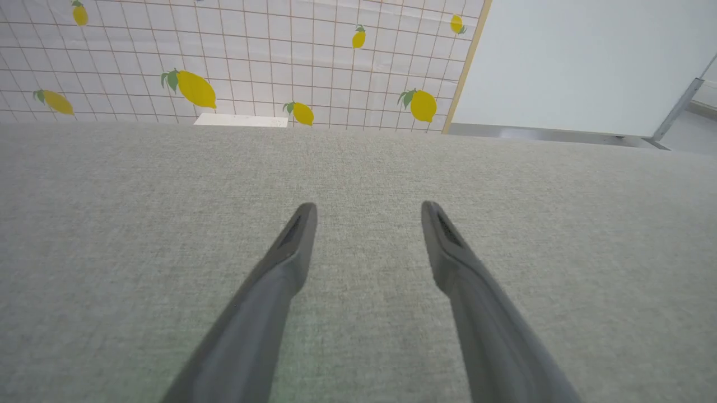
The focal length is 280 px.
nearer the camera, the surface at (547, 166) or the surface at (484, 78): The surface at (547, 166).
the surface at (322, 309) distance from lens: 11 centimeters.
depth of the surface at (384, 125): 80 centimeters.
